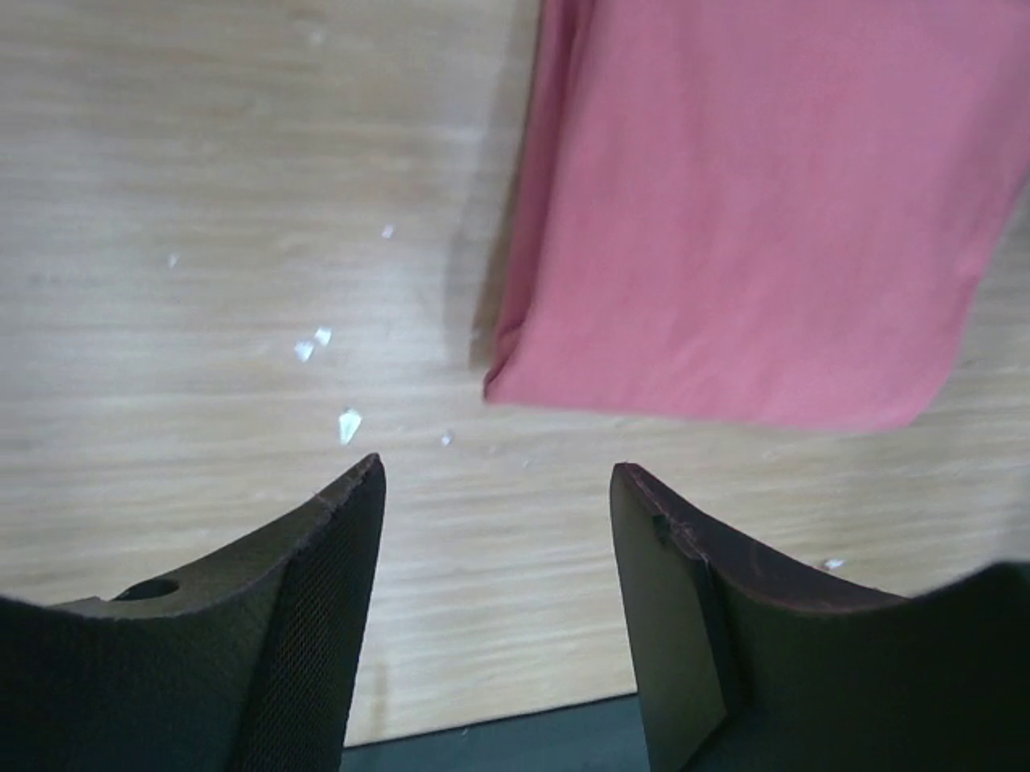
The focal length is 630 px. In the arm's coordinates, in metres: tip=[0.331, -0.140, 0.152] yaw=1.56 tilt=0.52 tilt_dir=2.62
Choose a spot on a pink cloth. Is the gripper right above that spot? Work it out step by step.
Pink cloth: at (770, 185)
Where the gripper would land: (418, 302)
Gap right in the picture ~ 0.141 m
Gap up in the picture ~ 0.048 m
Picture right, in the arm's axes = (cos(yaw), sin(yaw)) = (cos(1.56), sin(1.56)) = (0.011, 1.000)
Picture up, in the arm's axes = (-sin(yaw), cos(yaw)) = (-1.000, 0.011)
Move = gap right * picture right + gap up * picture up = 0.141 * (0.011, 1.000) + 0.048 * (-1.000, 0.011) = (-0.046, 0.142) m
Goal = tip + move = (0.331, -0.140) + (-0.046, 0.142) = (0.285, 0.002) m
Length of the move = sqrt((-0.046)**2 + 0.142**2) = 0.149 m
Lined up (within 0.02 m)? 0.149 >= 0.02, so no
